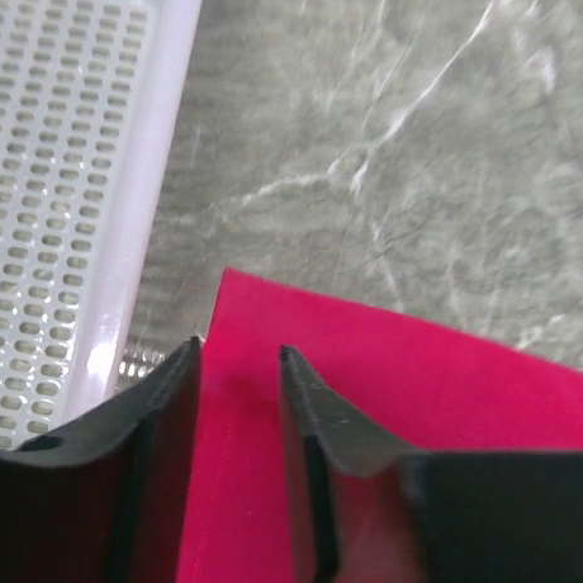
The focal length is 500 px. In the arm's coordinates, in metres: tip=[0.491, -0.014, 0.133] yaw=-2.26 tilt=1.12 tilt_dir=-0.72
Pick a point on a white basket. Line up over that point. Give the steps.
White basket: pixel (17, 108)
Where the gripper would land: (233, 380)
Offset right in the picture ~ -0.125 m
Offset up in the picture ~ 0.147 m
Picture right, in the arm's axes = (cos(yaw), sin(yaw)) = (cos(-2.26), sin(-2.26)) = (-0.636, -0.772)
Picture up, in the arm's axes = (-sin(yaw), cos(yaw)) = (0.772, -0.636)
Move = offset right * picture right + offset up * picture up = -0.125 * (-0.636, -0.772) + 0.147 * (0.772, -0.636) = (0.193, 0.003) m
Goal = tip + move = (0.491, -0.014) + (0.193, 0.003) = (0.684, -0.011) m
Length of the move = sqrt(0.193**2 + 0.003**2) = 0.193 m
Lined up before the move (within 0.02 m)? 0.193 >= 0.02, so no
